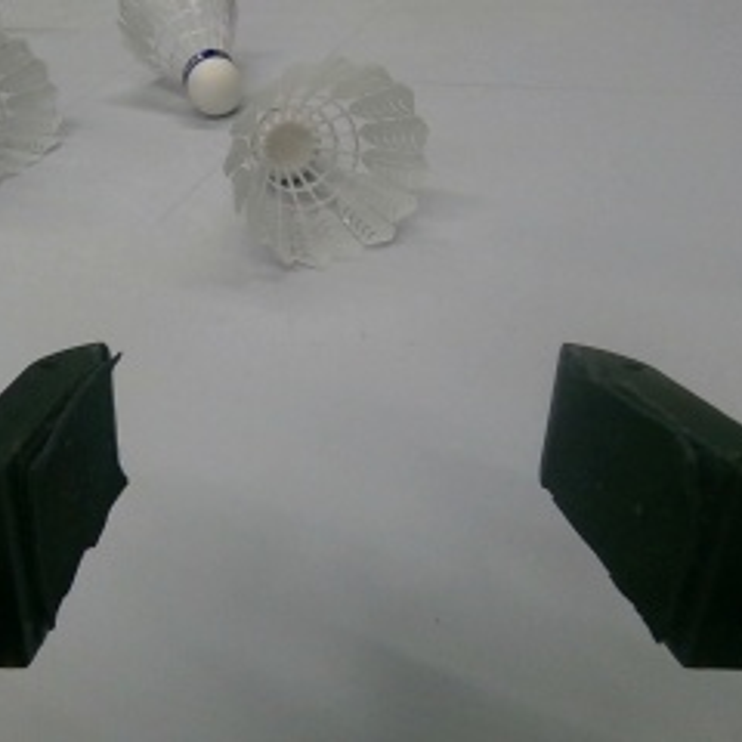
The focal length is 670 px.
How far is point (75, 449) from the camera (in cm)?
8.1
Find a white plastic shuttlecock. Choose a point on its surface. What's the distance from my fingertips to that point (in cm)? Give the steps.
Where the fingertips would meet: pixel (330, 410), depth ≈ 11.2 cm
White plastic shuttlecock: pixel (326, 165), depth ≈ 22.1 cm
Forward = object depth - fingertip depth = 22.1 - 11.2 = 10.9 cm
Right of the fingertips ≈ 0.7 cm
Down from the fingertips ≈ -7.4 cm
Straight-line distance = sqrt(forward^2 + right^2 + down^2) = sqrt(10.9^2 + 0.7^2 + (-7.4)^2) = 13.2 cm
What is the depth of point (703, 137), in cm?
24.4
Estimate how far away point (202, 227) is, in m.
0.249
